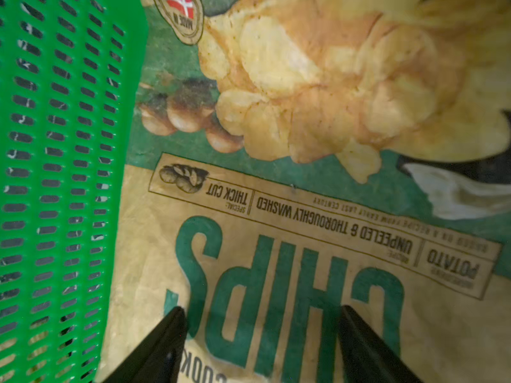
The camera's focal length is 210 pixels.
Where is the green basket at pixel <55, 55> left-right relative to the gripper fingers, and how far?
8.7 centimeters to the left.
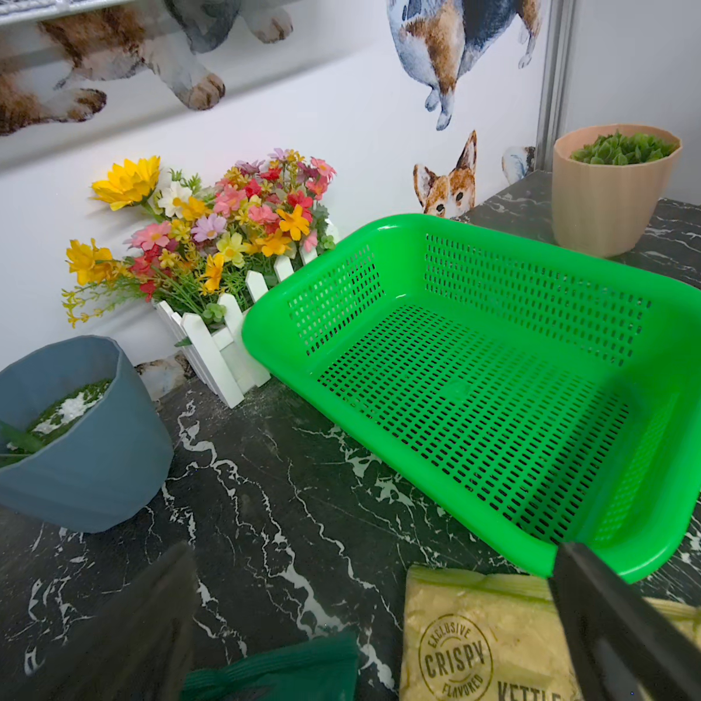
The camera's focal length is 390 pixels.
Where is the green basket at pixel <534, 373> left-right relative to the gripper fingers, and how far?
16.0 centimeters to the right.
